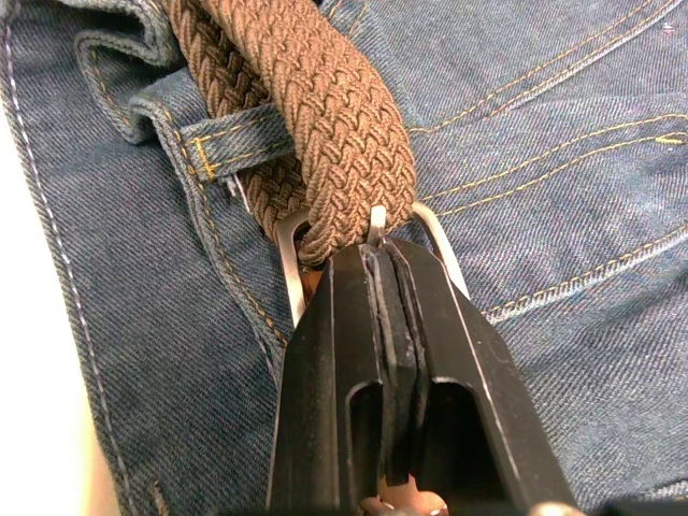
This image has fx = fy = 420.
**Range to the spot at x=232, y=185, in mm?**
103

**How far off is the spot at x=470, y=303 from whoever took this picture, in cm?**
6.9

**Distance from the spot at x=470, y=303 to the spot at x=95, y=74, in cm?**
12.3

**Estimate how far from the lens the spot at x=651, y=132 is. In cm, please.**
13.3

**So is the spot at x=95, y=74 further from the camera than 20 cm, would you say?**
No.

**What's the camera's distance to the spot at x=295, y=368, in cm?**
6.1

